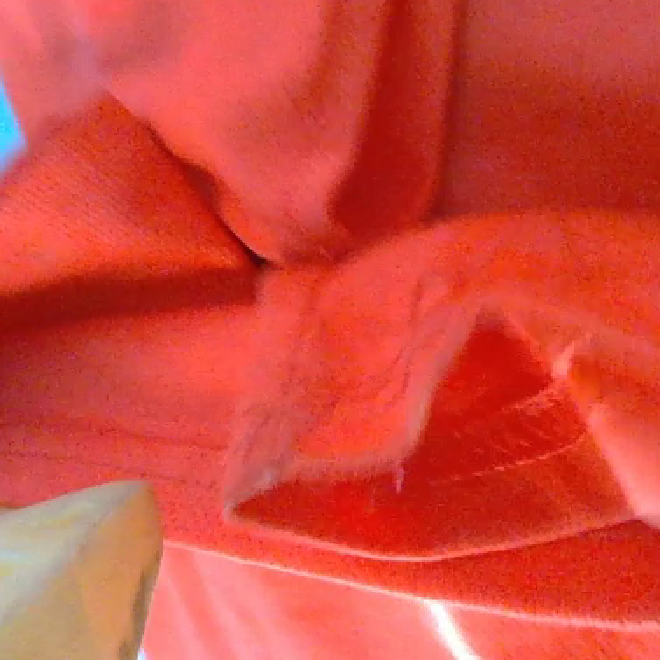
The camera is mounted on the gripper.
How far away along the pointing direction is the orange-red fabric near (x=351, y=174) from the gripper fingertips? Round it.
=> 4 cm.
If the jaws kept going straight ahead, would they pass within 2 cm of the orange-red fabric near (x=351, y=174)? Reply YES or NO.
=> NO.
